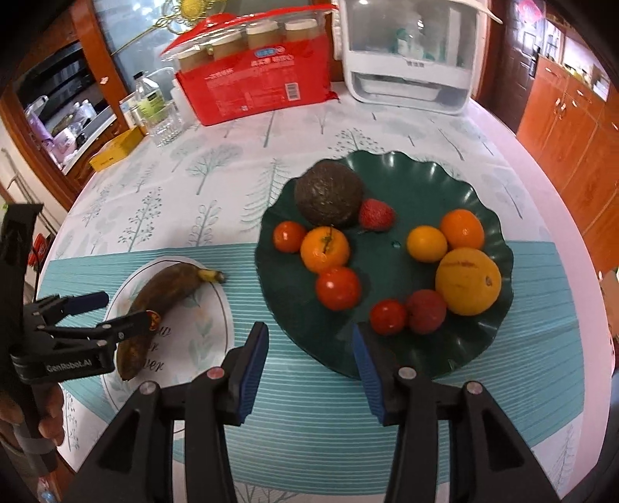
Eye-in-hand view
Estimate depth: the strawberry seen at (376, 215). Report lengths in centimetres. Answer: 19.4
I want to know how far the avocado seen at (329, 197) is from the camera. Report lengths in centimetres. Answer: 18.6
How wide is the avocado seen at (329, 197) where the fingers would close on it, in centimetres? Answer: 6.2
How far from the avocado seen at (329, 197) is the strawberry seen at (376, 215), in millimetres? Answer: 44
